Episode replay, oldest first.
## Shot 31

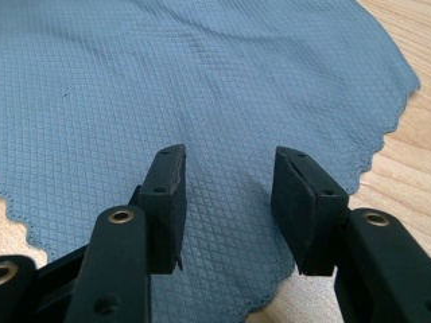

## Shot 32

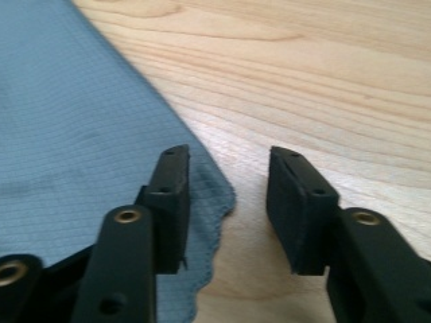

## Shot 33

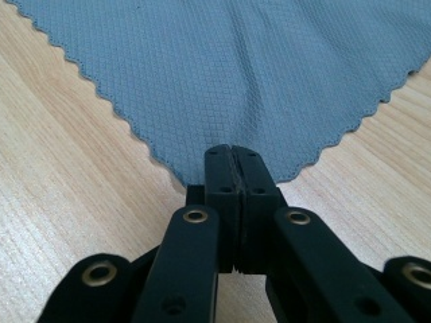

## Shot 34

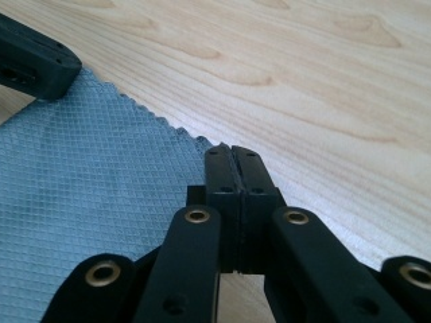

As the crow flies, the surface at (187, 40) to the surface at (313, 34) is 7.2 centimetres.
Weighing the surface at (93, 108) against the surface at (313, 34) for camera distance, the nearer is the surface at (93, 108).
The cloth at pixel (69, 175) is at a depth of 12.9 centimetres.
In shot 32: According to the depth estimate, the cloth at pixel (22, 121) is 13.4 centimetres from the camera.
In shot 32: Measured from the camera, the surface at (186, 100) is 13.2 centimetres away.
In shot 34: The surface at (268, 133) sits 14.0 centimetres from the camera.
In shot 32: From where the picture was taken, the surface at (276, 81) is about 13.2 centimetres away.
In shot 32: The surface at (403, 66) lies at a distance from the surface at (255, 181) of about 8.4 centimetres.
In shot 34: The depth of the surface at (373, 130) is 13.9 centimetres.
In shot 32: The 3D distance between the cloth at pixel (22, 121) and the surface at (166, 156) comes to 9.0 centimetres.
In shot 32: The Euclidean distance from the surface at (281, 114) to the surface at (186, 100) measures 4.2 centimetres.
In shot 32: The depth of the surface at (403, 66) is 13.0 centimetres.
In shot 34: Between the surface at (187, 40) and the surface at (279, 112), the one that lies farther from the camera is the surface at (187, 40).
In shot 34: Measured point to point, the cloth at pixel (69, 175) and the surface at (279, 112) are 10.3 centimetres apart.
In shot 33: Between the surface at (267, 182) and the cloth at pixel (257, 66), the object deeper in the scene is the cloth at pixel (257, 66).
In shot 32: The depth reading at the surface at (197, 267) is 10.3 centimetres.
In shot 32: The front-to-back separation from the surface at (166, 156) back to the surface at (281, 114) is 3.7 centimetres.
